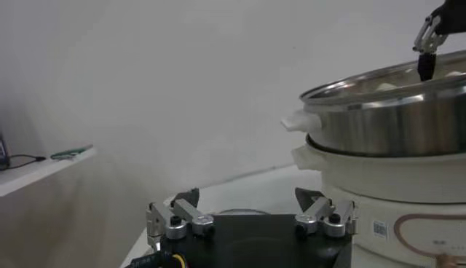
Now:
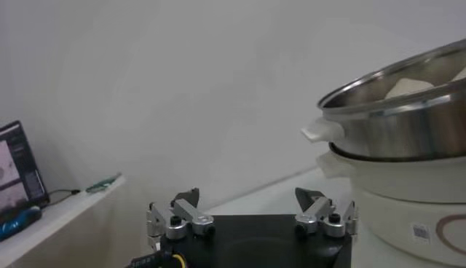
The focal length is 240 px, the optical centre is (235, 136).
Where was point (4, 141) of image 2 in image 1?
out of view
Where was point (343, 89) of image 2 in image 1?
[327, 87]
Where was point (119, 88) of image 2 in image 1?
[101, 57]
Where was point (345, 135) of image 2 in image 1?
[322, 127]
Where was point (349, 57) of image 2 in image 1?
[338, 60]
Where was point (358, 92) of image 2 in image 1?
[340, 92]
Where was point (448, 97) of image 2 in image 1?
[421, 96]
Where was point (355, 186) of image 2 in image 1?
[325, 180]
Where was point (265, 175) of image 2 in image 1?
[241, 166]
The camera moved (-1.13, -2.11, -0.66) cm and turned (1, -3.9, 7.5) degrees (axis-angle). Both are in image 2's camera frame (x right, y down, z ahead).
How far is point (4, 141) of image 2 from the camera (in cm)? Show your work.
Match in image 1: out of view, so can't triangulate
Depth by eye: about 67.2 cm
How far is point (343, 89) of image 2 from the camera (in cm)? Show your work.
Match in image 1: (327, 87)
Lens distortion: small
With the camera's turn undone = (327, 87) rotated by (-1, 3.9, -7.5) degrees = (339, 77)
Shift in y = 77 - 89 = -12 px
Pixels from centre = 77 - 136 = -59 px
Depth = (focal length * move down - pixels from centre * move ahead) / shift = (240 * (-2.11) - (-59) * (-0.66)) / (-12) = (-506.4 - 38.94) / (-12) = -545.34 / (-12) = 45.4 cm
